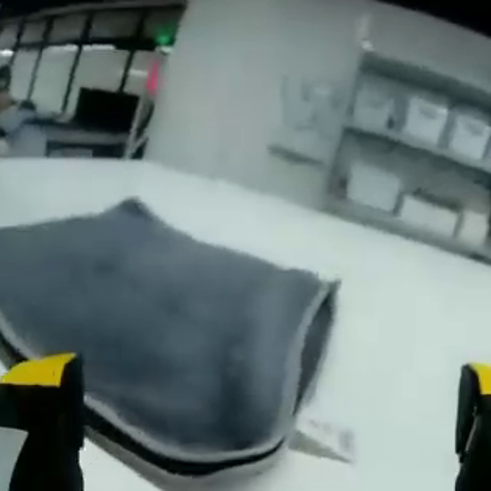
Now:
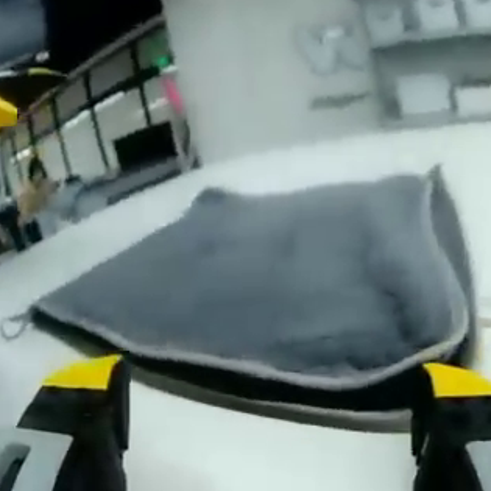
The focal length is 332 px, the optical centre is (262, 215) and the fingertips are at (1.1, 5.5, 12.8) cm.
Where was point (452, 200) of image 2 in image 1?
[336, 311]
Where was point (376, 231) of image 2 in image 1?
[254, 321]
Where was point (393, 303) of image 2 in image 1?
[232, 396]
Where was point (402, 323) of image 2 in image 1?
[230, 418]
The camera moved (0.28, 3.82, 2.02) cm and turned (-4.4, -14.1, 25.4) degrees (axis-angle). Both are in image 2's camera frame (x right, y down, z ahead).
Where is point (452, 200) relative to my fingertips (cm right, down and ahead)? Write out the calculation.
Same point in image 1: (336, 311)
Lens distortion: too large to triangulate
Depth ~ 26.3 cm
Right of the camera ~ 17.1 cm
Down from the camera ~ -1.4 cm
From the fingertips = (right, down, depth) - fingertips = (17.1, -1.4, 26.3) - (1.1, 5.5, 12.8) = (16.0, -6.9, 13.5) cm
Would closing now pinch that exact spot? no
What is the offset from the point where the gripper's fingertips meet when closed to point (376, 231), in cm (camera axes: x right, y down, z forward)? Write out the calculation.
Same point in image 1: (254, 321)
Lens distortion: too large to triangulate
Depth ~ 23.7 cm
Right of the camera ~ 8.5 cm
Down from the camera ~ 1.2 cm
From the fingertips = (right, down, depth) - fingertips = (8.5, 1.2, 23.7) - (1.1, 5.5, 12.8) = (7.4, -4.3, 10.9) cm
Would closing now pinch that exact spot? no
